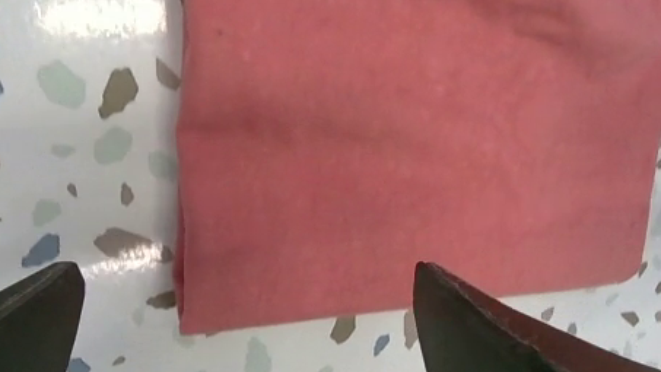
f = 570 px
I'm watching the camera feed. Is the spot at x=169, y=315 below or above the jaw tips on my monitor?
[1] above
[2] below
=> 2
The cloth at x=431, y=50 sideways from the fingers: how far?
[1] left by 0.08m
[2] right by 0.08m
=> 2
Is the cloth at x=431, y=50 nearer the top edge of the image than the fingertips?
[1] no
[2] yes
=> 2
